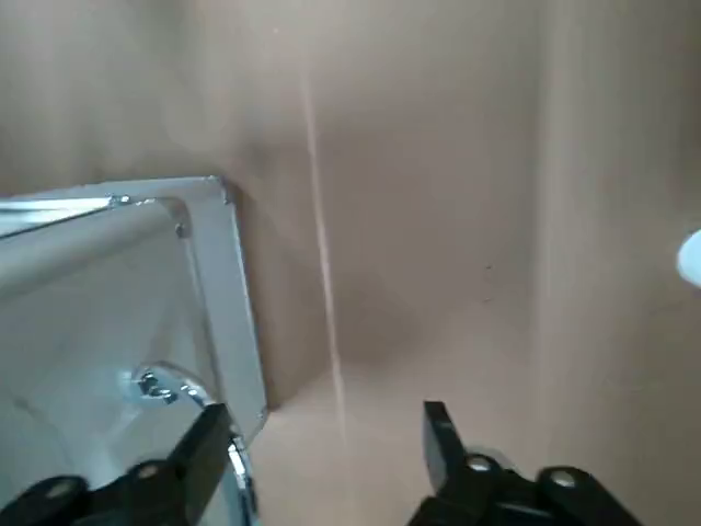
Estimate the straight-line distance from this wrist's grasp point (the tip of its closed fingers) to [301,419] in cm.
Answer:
29.3

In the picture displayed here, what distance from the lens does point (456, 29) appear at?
0.930ft

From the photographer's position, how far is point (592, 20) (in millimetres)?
262

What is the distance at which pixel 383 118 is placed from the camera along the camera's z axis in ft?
1.03

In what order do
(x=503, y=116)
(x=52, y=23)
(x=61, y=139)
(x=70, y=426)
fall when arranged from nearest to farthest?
(x=70, y=426)
(x=503, y=116)
(x=52, y=23)
(x=61, y=139)

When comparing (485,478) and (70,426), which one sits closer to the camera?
(485,478)

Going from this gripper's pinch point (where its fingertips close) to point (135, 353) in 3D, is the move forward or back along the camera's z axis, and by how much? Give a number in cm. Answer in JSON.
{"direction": "forward", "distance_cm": 4.5}

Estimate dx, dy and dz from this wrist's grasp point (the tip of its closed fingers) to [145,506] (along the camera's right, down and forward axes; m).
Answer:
(-0.033, -0.006, -0.071)

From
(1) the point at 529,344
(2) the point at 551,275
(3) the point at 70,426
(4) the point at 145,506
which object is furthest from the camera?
(1) the point at 529,344

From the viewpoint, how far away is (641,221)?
28.9 centimetres

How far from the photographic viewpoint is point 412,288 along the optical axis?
35.1cm

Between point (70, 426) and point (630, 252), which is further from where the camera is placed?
point (630, 252)

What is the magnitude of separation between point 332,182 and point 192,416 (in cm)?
19.8

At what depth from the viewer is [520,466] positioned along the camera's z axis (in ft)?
1.24

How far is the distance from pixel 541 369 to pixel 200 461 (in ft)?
0.99

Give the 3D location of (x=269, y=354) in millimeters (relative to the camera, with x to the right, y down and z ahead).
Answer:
(-80, 87, 412)

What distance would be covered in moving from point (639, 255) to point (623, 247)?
0.48 inches

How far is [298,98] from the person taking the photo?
0.33 metres

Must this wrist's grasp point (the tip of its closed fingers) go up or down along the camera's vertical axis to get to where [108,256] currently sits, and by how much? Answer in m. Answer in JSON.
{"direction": "up", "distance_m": 0.058}

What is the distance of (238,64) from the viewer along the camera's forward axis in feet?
1.09

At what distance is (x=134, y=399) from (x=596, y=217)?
0.31 meters

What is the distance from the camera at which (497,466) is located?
3.92 inches

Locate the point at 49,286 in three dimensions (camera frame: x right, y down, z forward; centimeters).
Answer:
(-11.5, 0.8, 16.0)

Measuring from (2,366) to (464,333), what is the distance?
0.30m

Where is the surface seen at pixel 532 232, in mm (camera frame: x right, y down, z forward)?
(133, -24, 311)

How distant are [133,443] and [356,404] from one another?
0.788 ft

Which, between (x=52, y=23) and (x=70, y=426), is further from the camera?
(x=52, y=23)
